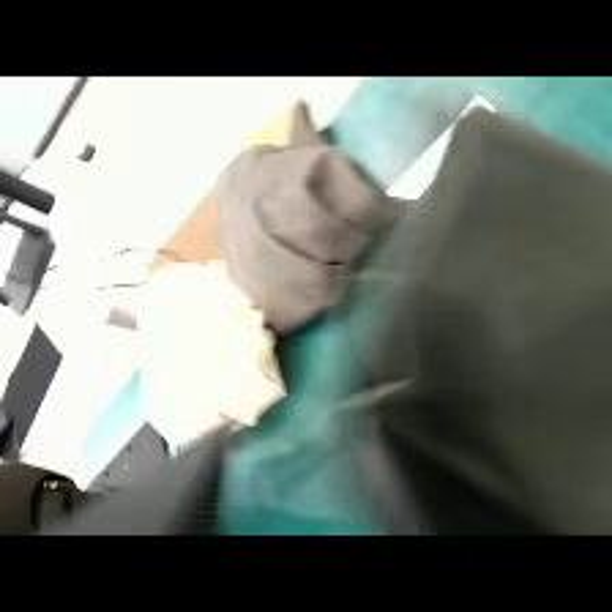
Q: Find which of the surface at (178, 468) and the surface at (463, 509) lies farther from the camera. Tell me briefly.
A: The farther one is the surface at (178, 468).
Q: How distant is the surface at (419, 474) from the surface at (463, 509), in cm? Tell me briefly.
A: About 1.7 centimeters, straight-line.
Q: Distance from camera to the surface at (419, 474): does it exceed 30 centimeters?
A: no
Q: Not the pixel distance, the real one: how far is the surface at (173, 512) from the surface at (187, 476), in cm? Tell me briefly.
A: 1.5 centimeters
